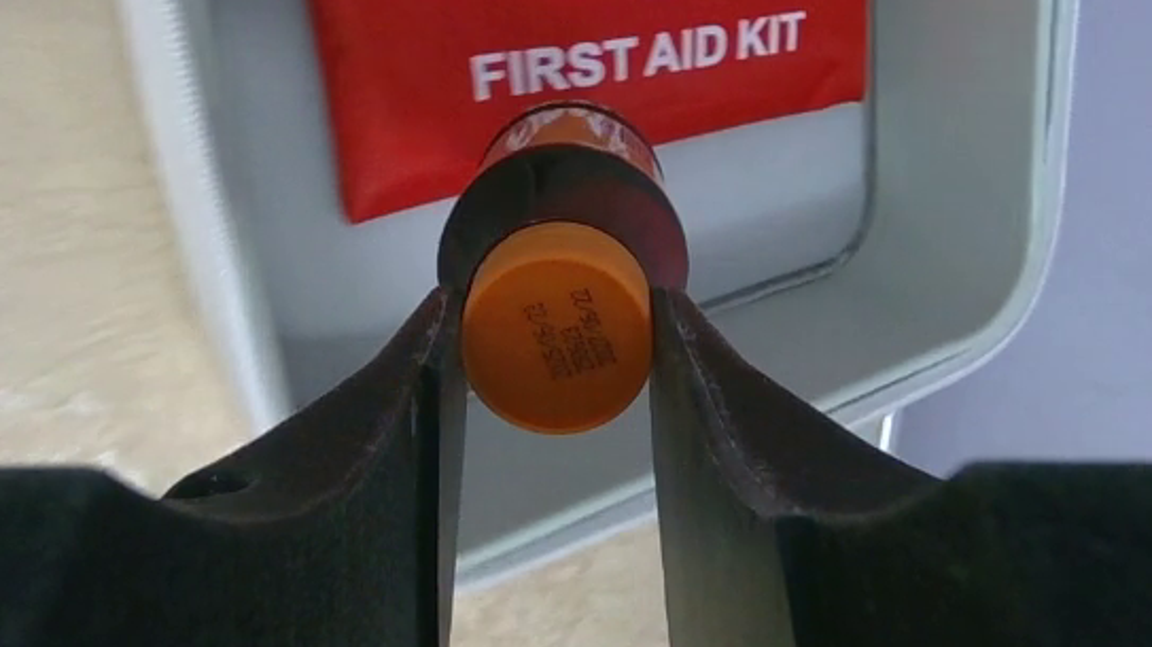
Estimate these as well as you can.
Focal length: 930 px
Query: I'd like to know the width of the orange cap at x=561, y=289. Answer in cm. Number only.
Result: 2.6
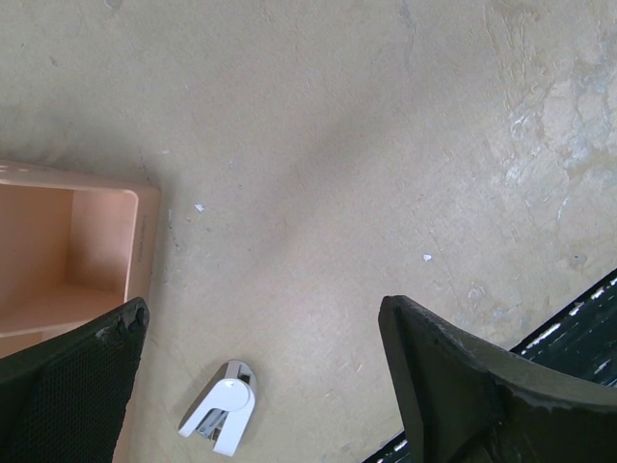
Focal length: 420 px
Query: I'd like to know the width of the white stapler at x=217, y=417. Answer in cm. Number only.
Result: 3.8
